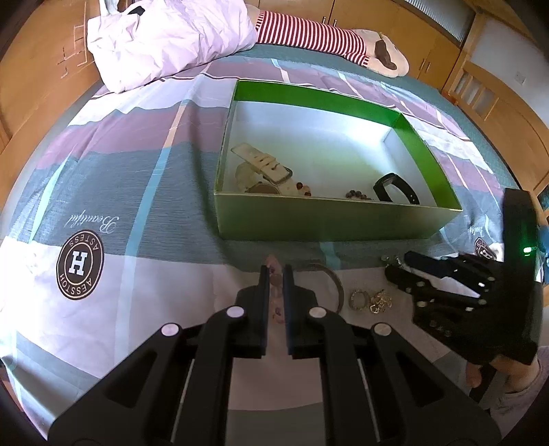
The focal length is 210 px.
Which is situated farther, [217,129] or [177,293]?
[217,129]

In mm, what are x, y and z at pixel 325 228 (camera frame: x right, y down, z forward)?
(47, 9, 189)

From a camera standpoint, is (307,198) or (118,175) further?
(118,175)

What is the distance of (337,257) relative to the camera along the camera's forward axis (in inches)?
8.10

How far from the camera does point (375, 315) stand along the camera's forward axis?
0.177 metres

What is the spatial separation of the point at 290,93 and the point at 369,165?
161 millimetres

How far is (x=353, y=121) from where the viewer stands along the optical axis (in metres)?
0.303

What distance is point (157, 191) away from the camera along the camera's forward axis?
0.216 m

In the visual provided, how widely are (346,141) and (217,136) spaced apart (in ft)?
0.666

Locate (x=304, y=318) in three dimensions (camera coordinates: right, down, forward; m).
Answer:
(0.012, 0.040, 0.078)

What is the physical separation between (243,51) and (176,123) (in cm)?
52.0

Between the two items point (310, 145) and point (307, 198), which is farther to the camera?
point (310, 145)

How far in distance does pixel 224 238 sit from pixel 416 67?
1.625m

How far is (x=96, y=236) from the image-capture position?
0.566ft

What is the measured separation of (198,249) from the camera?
0.189 m

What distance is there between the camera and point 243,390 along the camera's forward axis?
0.128 m

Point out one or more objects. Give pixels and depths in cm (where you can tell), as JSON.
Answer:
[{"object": "pale pink pillow", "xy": [164, 40]}, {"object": "green box", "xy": [329, 220], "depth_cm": 17.6}, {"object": "small sparkly ring", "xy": [358, 300]}, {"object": "soft toy", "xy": [329, 37]}, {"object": "little gold chain", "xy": [380, 301]}, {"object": "bed", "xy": [144, 220], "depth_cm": 19.5}]

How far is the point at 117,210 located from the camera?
0.194m
